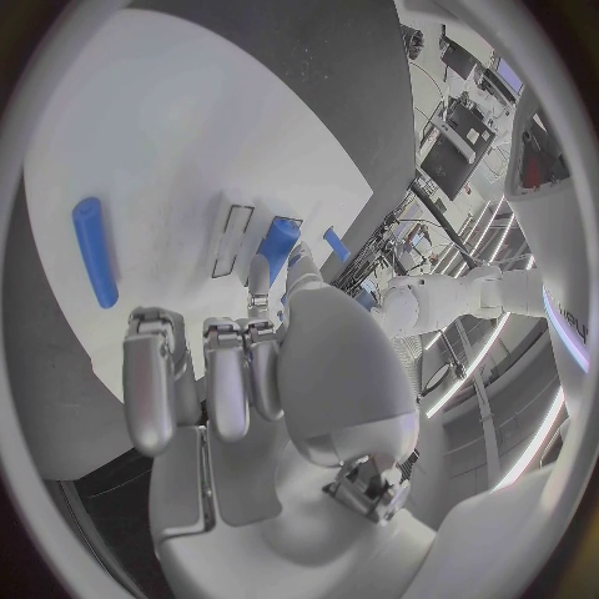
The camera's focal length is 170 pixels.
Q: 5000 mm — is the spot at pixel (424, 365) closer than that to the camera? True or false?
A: True
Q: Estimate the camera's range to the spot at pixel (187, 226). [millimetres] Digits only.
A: 92
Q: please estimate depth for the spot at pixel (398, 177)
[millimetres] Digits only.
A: 324
